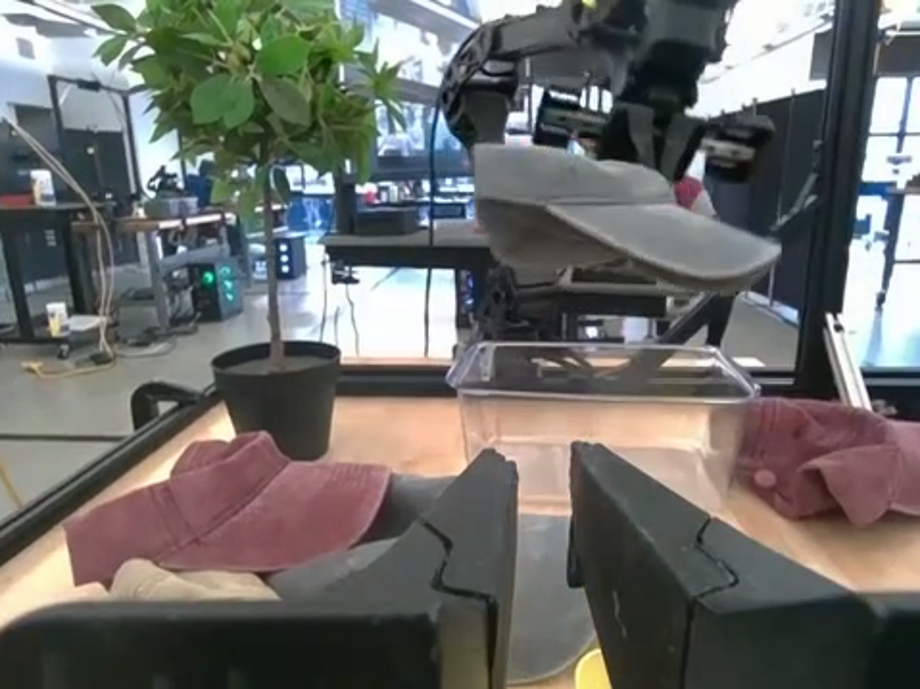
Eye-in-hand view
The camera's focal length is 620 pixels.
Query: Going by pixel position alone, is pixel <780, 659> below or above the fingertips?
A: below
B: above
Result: A
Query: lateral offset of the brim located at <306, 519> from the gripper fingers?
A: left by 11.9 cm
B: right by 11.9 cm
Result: A
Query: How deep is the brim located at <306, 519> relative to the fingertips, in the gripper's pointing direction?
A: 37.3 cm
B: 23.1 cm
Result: B
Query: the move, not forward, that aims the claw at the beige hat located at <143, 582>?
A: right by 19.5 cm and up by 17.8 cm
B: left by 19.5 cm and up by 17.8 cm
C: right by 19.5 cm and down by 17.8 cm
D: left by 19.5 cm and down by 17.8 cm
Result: D
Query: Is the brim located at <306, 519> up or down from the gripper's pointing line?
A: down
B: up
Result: A
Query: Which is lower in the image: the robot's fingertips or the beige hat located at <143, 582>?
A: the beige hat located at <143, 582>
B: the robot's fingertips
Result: A
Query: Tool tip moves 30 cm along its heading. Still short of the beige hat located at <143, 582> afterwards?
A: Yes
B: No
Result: B
